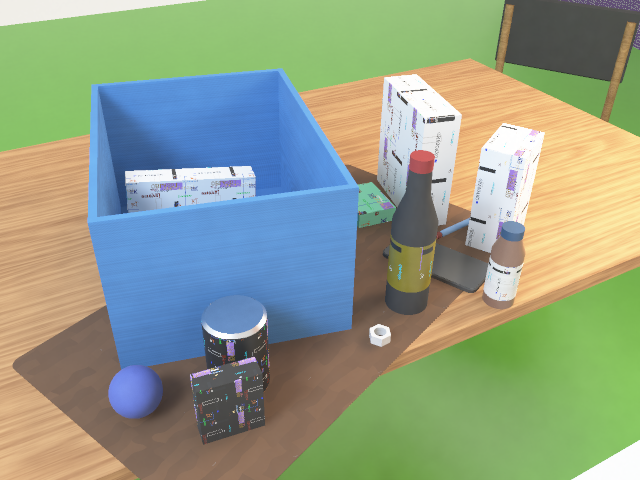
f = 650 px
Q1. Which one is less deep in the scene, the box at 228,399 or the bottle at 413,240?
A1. The nearer one is the box.

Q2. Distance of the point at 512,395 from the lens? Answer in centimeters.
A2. 183.4 centimeters from the camera.

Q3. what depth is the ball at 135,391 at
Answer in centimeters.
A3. It's 71.3 centimeters away.

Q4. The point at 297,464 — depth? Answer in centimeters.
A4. Maybe 163.8 centimeters.

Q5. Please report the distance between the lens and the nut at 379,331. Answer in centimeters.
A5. I'd estimate 86.3 centimeters.

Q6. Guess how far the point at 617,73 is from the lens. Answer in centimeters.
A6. Somewhere near 208.6 centimeters.

